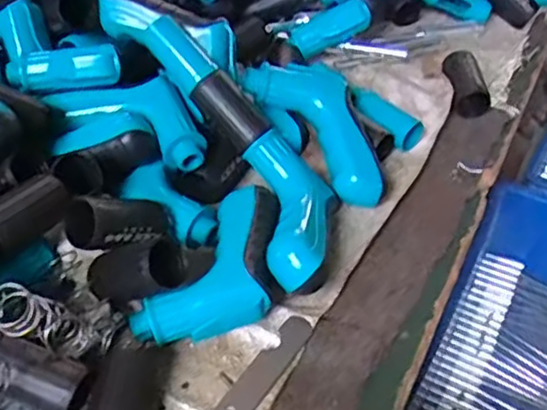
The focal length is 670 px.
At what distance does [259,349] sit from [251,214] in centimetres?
10.0

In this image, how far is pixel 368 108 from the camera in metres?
0.618

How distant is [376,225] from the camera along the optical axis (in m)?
0.521

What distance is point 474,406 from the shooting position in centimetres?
76.9

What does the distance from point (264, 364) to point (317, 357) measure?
35 mm

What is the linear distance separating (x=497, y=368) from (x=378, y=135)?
39.8 centimetres

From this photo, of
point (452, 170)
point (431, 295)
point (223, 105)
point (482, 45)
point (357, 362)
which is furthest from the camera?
point (482, 45)

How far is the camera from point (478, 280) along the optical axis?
2.975 feet

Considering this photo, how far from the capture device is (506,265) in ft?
2.987

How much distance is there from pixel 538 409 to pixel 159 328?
545 millimetres

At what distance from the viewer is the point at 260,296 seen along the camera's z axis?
0.434 metres

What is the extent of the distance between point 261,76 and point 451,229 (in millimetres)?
204

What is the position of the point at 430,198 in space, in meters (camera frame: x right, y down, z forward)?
(0.135, -0.006, 0.568)

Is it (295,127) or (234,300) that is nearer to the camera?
(234,300)

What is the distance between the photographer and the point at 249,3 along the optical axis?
2.422 ft

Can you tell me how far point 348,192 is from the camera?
541mm

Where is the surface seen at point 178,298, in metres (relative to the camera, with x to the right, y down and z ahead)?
(-0.062, 0.061, 0.438)

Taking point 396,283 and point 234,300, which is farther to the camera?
point 396,283

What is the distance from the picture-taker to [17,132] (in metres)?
0.489

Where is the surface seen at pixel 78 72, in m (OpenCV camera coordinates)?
(-0.162, -0.110, 0.562)

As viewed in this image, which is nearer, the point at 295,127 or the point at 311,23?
the point at 295,127

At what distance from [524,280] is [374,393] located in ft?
1.804

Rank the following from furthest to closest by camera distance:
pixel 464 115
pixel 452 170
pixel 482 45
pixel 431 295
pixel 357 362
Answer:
pixel 482 45, pixel 464 115, pixel 452 170, pixel 431 295, pixel 357 362
